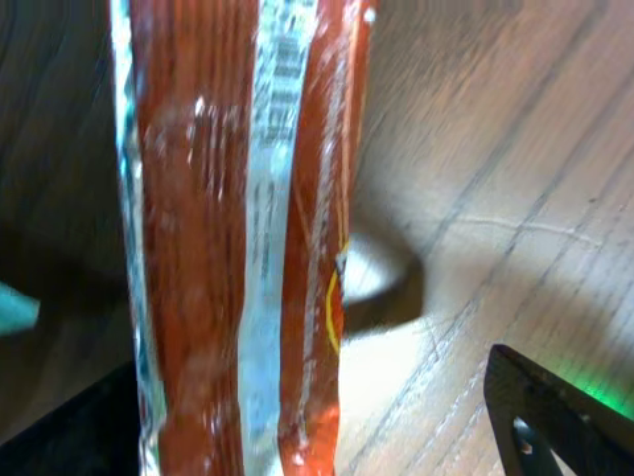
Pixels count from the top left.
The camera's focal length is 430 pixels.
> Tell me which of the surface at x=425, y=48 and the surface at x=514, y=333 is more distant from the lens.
The surface at x=514, y=333
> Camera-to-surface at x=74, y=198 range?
0.082 metres
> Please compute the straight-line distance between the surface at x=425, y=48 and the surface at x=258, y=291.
0.065 metres
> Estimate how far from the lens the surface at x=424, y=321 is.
0.117 metres
